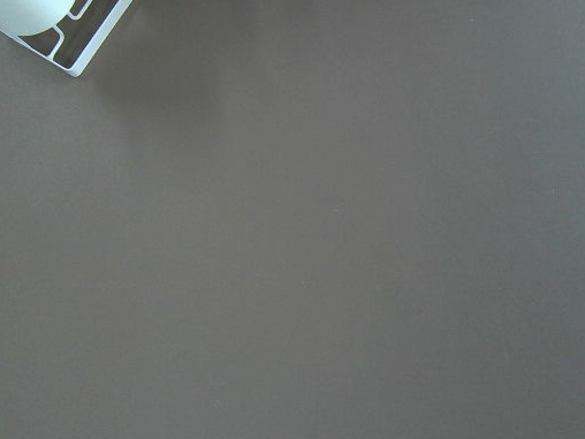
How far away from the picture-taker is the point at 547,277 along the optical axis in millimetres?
411

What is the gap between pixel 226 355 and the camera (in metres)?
0.43

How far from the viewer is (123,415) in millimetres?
429

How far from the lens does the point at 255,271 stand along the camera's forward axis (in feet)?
1.43

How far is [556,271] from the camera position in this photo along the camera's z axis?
0.41m

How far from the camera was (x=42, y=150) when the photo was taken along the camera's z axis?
0.47m

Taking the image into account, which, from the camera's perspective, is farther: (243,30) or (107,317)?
(243,30)

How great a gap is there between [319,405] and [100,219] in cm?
23.6

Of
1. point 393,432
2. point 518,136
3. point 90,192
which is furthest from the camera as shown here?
point 90,192

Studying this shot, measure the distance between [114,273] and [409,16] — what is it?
0.33 m

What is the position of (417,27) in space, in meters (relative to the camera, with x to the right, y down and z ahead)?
(0.107, -0.165, 0.455)

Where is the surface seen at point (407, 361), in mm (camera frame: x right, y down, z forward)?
(88, 109, 413)

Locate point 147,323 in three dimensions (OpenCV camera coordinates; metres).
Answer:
(-0.117, 0.084, 0.439)

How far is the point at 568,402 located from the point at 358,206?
21.4 cm

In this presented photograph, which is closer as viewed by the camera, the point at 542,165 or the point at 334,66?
the point at 542,165

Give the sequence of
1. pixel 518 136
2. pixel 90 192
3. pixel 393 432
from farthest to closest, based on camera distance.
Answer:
1. pixel 90 192
2. pixel 518 136
3. pixel 393 432

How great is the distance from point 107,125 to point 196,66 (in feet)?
0.30

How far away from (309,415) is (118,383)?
0.507 feet

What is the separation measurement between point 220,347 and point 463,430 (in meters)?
0.20

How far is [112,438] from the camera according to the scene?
42.7cm

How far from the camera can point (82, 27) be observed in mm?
475

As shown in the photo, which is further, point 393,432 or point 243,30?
point 243,30

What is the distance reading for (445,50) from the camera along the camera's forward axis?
449 mm
